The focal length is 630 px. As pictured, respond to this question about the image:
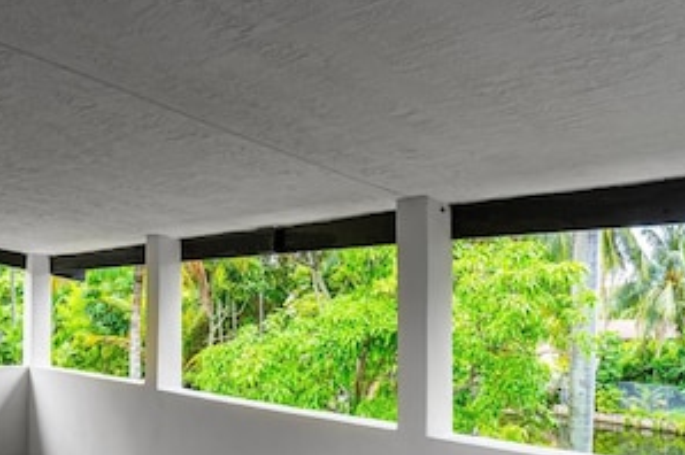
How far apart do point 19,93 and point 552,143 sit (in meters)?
1.63

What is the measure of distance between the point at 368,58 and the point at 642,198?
1369 mm

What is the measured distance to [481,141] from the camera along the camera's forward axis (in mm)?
2070

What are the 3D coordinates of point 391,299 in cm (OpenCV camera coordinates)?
(46, 70, 584)

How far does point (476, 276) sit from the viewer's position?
18.5 ft

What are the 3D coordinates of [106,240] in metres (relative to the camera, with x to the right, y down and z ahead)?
(-1.74, 0.12, 4.71)

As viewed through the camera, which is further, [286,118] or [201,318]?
[201,318]

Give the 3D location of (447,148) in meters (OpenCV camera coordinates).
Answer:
(0.34, -0.24, 2.16)

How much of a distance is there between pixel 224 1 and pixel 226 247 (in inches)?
112

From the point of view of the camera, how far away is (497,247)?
585cm

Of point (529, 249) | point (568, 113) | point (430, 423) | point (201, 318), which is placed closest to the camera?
point (568, 113)

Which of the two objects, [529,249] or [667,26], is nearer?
[667,26]

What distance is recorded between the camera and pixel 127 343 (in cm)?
915

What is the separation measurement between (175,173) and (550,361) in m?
4.64

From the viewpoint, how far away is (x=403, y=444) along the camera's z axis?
2.75 meters

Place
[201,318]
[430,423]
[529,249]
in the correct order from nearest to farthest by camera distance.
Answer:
[430,423], [529,249], [201,318]

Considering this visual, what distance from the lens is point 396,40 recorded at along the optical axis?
1.46m

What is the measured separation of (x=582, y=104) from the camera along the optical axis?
1713mm

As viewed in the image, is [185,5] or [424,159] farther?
[424,159]

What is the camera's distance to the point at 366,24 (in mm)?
1407

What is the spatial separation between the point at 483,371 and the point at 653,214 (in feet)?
11.7

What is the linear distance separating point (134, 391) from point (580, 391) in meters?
3.88

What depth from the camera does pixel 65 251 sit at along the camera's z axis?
5.43 metres
